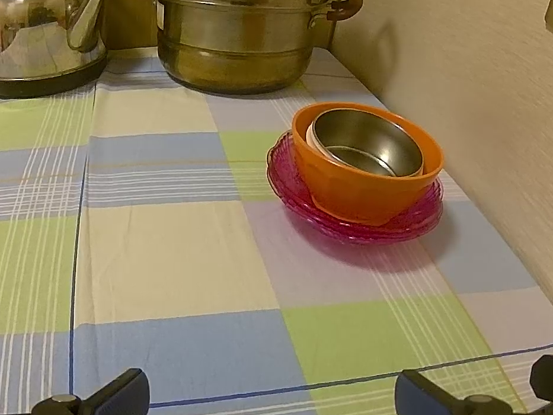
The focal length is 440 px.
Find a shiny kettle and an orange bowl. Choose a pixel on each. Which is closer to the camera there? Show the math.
Shiny kettle: pixel (38, 14), depth ≈ 51.3 cm
Orange bowl: pixel (358, 196), depth ≈ 38.0 cm
Compare the depths: 38.0 < 51.3
Closer: orange bowl
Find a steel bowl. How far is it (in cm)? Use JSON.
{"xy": [361, 140], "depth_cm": 45.5}
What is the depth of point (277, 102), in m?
0.65
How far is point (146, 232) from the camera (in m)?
0.41
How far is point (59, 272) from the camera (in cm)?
36.5
